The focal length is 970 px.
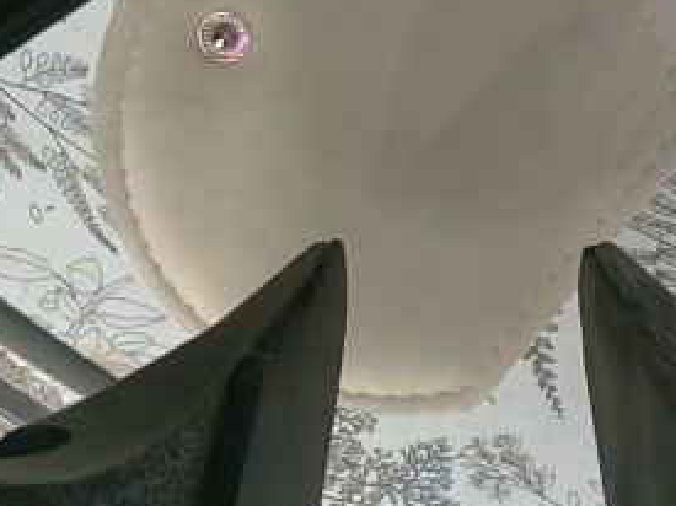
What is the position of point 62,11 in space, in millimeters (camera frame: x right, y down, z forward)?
(-34, -30, 122)

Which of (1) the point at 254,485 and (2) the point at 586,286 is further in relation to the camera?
(2) the point at 586,286

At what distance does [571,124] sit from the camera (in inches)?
5.46

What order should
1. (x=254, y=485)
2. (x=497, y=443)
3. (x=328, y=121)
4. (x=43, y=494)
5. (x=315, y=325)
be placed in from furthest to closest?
(x=497, y=443) > (x=328, y=121) > (x=315, y=325) > (x=254, y=485) > (x=43, y=494)

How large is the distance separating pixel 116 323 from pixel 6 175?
4.4 centimetres

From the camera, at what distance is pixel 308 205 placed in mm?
150

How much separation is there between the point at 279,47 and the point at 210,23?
0.011 m

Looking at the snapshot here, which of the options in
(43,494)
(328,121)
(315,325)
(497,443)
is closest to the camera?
(43,494)

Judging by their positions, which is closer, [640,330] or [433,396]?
[640,330]

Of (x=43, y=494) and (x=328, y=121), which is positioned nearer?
(x=43, y=494)

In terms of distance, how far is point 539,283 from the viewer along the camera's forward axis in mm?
150

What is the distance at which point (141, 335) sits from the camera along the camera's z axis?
24.7 cm

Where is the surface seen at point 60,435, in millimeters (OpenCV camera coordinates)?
(-21, 14, 80)

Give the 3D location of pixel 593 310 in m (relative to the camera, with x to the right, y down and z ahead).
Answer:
(0.035, 0.008, 0.131)

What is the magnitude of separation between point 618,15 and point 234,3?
0.183 feet

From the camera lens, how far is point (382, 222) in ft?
0.490

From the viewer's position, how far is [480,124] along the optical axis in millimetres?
141

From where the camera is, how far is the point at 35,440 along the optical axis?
7.9 cm

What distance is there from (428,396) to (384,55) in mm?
59

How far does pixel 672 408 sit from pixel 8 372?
8.30 inches

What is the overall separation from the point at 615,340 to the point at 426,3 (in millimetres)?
56

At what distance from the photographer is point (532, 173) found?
0.142 metres

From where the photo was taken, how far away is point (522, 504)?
9.48 inches
